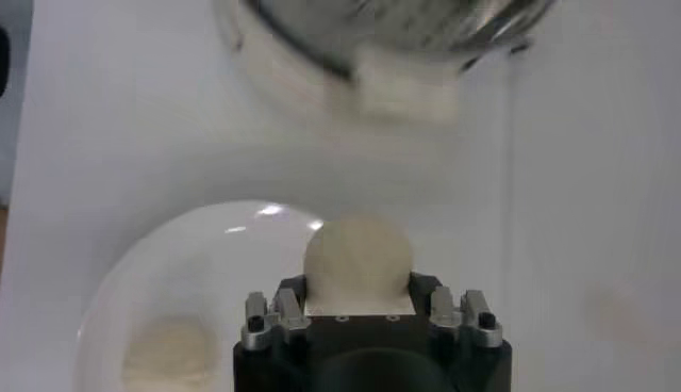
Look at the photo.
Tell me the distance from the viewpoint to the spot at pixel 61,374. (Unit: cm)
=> About 33 cm.
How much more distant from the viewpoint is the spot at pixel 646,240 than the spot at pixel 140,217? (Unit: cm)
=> About 25 cm.
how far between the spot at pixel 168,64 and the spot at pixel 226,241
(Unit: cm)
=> About 20 cm.
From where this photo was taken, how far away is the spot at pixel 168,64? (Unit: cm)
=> About 37 cm.
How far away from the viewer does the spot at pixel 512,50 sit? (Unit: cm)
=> About 54 cm.
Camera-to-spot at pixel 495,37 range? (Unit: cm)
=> About 26 cm.
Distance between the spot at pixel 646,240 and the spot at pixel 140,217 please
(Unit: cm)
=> About 78 cm.
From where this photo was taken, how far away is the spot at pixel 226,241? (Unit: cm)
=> About 38 cm.
